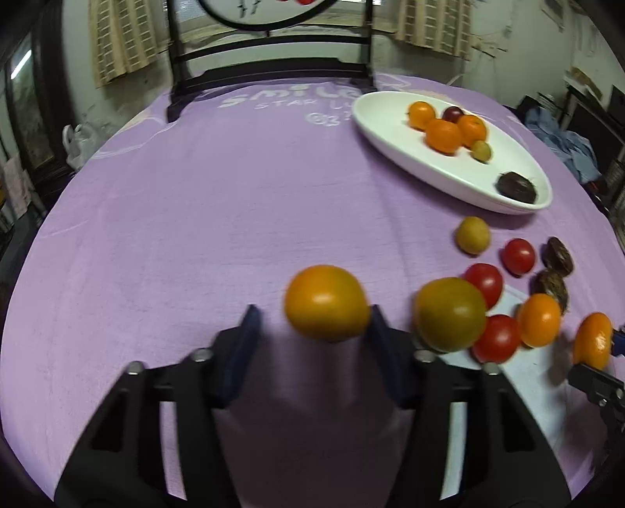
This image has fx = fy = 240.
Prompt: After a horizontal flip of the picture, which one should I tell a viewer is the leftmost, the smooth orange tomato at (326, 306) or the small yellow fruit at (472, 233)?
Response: the small yellow fruit

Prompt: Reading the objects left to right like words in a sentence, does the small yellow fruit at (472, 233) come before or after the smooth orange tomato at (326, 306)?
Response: after

